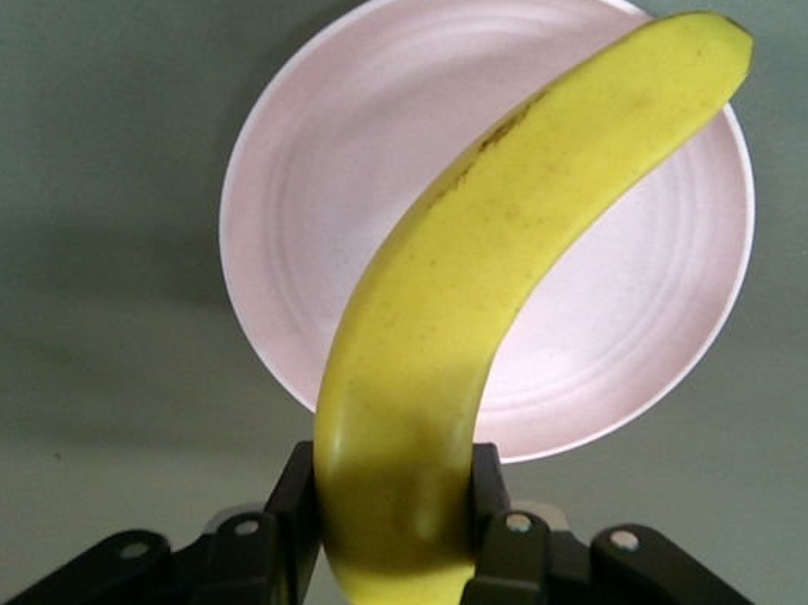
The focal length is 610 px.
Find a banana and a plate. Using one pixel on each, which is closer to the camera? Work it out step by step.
Banana: pixel (441, 291), depth ~ 12.5 cm
Plate: pixel (410, 75), depth ~ 21.2 cm
Comparison: 12.5 < 21.2
Closer: banana
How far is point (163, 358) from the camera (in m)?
0.272
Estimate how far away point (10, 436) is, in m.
0.288
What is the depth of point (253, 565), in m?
0.103
